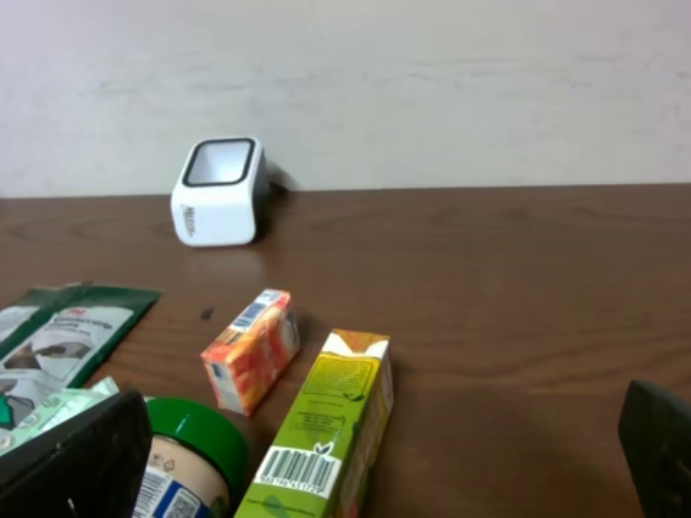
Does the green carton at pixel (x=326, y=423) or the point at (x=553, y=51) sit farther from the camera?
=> The point at (x=553, y=51).
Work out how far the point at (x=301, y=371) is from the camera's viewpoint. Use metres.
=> 0.343 m.
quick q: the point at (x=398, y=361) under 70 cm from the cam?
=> Yes.
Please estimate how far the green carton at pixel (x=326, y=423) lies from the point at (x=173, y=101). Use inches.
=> 19.9 in.
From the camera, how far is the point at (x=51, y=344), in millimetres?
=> 374 mm.
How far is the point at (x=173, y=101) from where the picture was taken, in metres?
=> 0.597 m.
